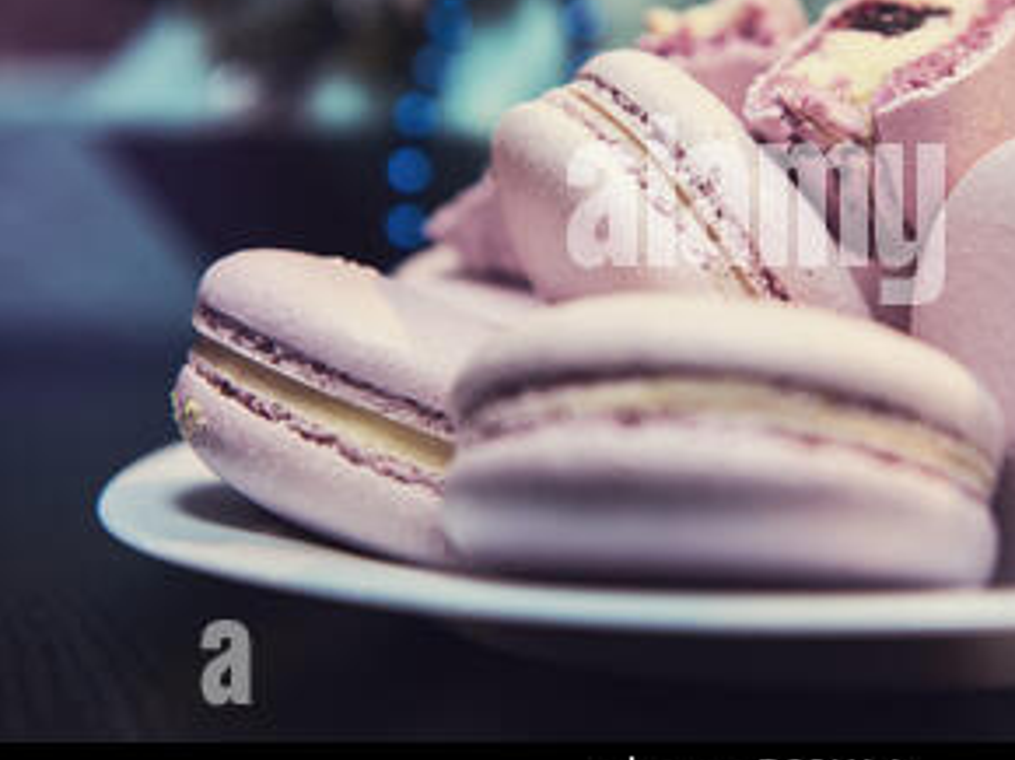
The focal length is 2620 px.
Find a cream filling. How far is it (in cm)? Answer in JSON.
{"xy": [754, 415], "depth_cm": 21.1}
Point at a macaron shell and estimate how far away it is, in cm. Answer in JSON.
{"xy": [712, 513], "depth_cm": 20.5}
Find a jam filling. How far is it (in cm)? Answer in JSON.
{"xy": [883, 19], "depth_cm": 28.9}
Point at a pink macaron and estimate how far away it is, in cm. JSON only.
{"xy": [719, 450], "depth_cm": 20.7}
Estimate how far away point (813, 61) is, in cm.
27.7
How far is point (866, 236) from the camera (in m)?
0.26
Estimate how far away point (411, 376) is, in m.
0.25
